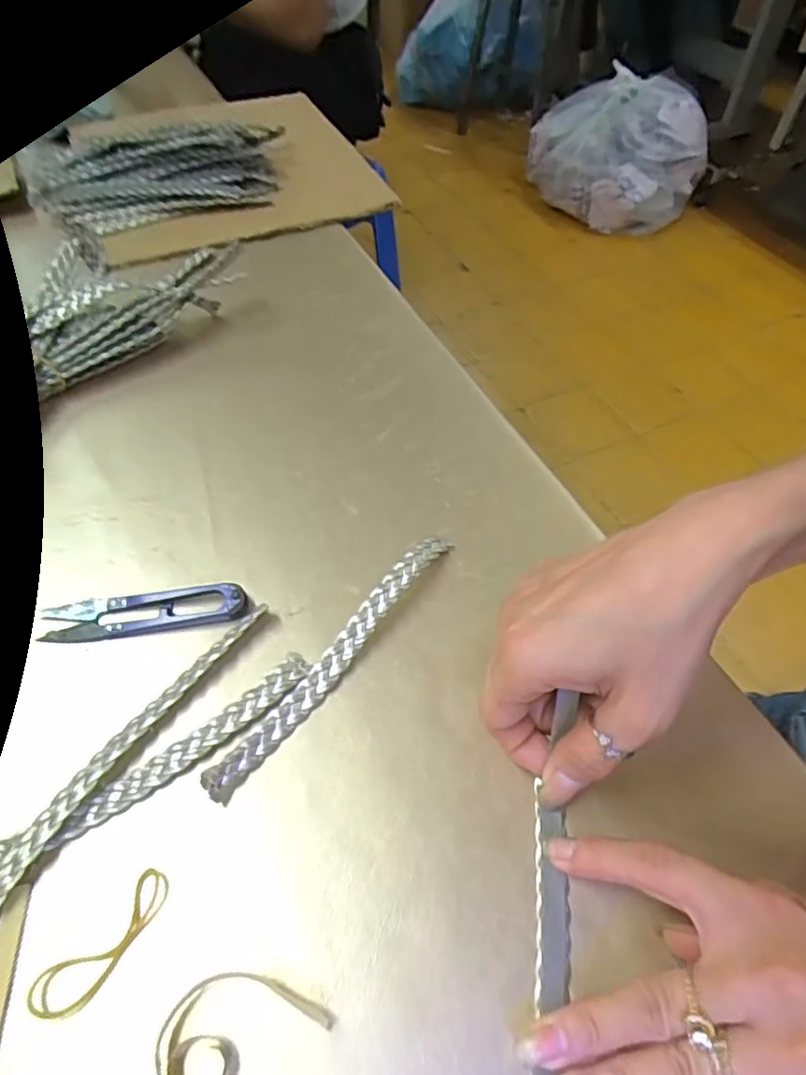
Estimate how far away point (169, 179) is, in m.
0.523
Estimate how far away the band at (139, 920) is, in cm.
23.2
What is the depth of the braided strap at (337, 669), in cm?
29.9
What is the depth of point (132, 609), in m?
0.307
